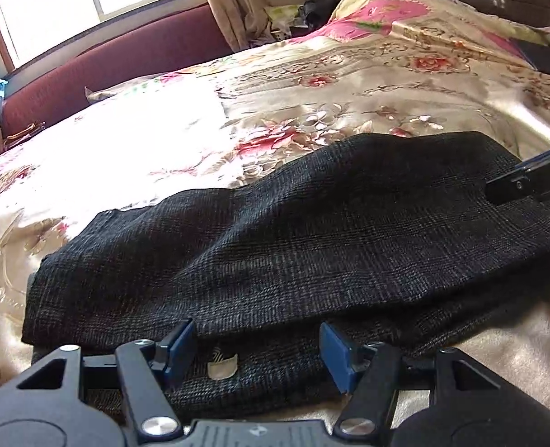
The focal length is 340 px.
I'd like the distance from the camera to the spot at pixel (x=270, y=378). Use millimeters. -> I'd estimate 150 millimeters.
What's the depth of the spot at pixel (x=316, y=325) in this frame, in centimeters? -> Roughly 16.5 centimeters from the viewpoint.
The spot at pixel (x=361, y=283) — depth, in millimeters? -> The camera is 177 millimeters from the spot at pixel (x=361, y=283).
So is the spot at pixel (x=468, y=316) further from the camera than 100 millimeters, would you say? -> yes
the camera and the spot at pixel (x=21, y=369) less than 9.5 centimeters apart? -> no
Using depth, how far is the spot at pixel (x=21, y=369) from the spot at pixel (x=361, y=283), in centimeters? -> ~25.6 centimeters
